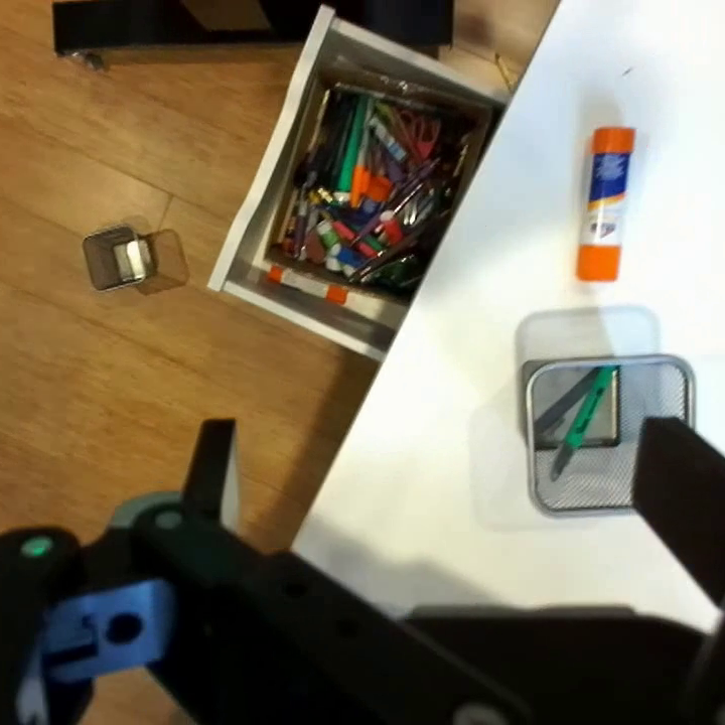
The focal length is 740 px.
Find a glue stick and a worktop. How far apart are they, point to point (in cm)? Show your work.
Glue stick: at (606, 204), depth ≈ 51.3 cm
Worktop: at (513, 251), depth ≈ 54.9 cm
Difference across the image ≈ 6.0 cm
Depth difference = 54.9 - 51.3 = 3.6 cm
Distance = √(difference across the image² + depth difference²) = √(6.0² + 3.6²) = 7.0 cm
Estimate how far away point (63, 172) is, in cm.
133.7
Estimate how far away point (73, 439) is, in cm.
142.9
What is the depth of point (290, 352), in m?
1.351
